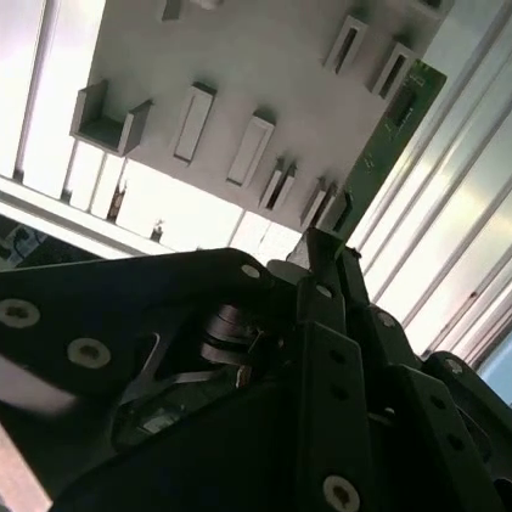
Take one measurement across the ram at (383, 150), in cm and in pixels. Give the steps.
True size ≈ 6.2 cm
Edge pixels: (337, 232), (431, 67)
Size in the image = √((431 − 337)² + (232 − 67)²) = 190 px
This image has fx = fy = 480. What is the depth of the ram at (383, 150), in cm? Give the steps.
Distance from the camera = focal length × true size / size in the image = 480 × 6.2 / 190 = 15.7 cm
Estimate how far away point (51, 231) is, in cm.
41.4
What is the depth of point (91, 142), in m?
0.329
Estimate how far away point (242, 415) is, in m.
0.079
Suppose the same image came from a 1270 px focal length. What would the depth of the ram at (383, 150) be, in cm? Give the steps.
Distance from the camera = focal length × true size / size in the image = 1270 × 6.2 / 190 = 41.4 cm
